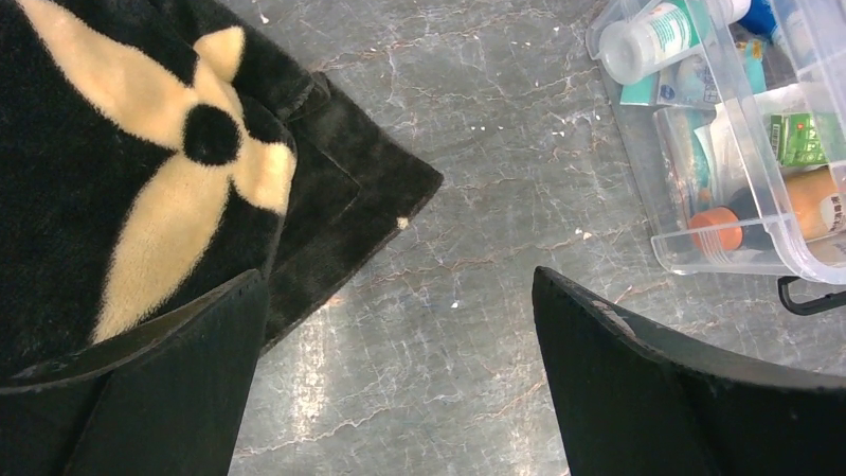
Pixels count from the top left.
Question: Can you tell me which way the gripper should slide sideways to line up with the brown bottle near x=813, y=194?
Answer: right

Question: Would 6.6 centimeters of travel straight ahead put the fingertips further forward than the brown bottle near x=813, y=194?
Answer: no

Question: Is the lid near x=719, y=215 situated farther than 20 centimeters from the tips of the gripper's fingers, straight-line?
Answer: yes

